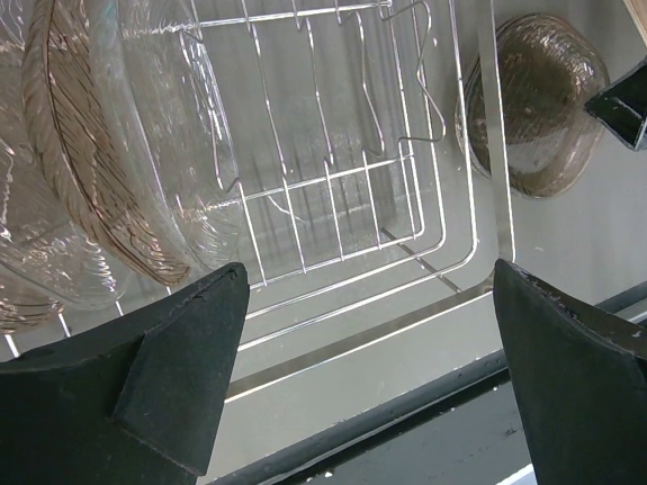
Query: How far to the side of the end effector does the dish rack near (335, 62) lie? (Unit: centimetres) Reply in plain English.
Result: It's 2.5cm to the left.
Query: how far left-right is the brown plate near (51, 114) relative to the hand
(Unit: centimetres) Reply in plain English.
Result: Best guess: 10.8cm to the left.
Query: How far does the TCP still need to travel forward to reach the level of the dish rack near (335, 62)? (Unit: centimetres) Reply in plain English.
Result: The dish rack near (335, 62) is 21.3cm ahead.
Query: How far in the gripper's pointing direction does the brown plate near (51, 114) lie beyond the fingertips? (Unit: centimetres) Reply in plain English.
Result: Roughly 3.9cm.
